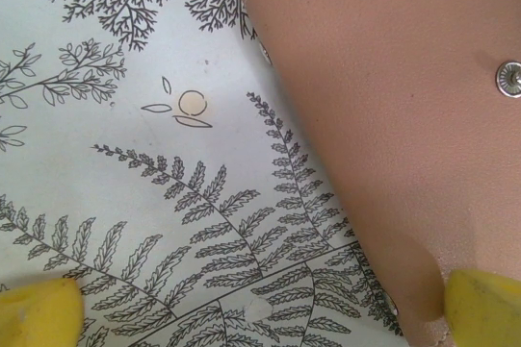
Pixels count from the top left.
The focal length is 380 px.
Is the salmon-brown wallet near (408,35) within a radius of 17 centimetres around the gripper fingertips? yes
